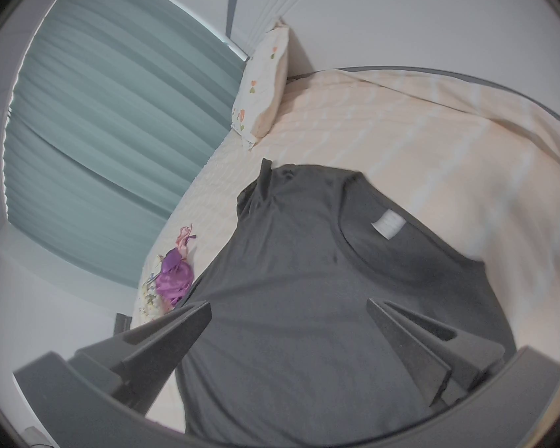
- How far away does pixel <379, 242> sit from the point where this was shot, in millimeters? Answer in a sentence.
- Pixel <379, 242> is at a depth of 166 mm.
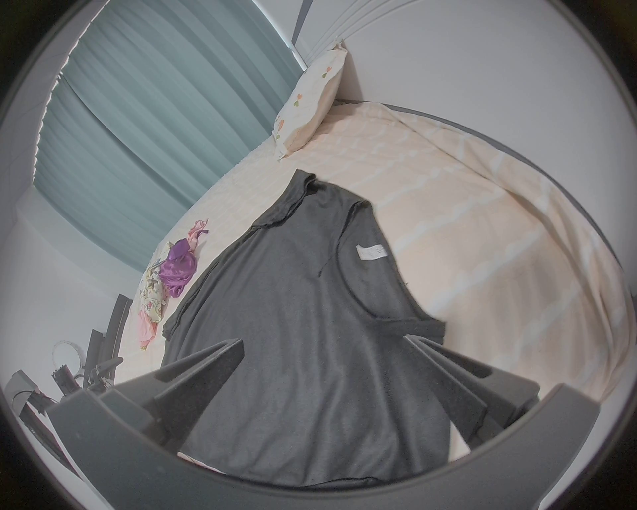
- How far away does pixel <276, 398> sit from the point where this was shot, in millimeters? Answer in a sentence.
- Pixel <276, 398> is at a depth of 155 mm.
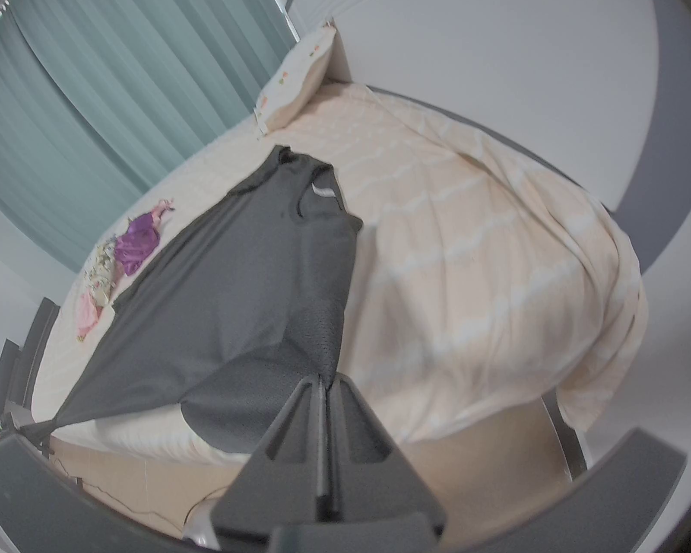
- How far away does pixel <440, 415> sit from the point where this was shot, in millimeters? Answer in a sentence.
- Pixel <440, 415> is at a depth of 160 mm.
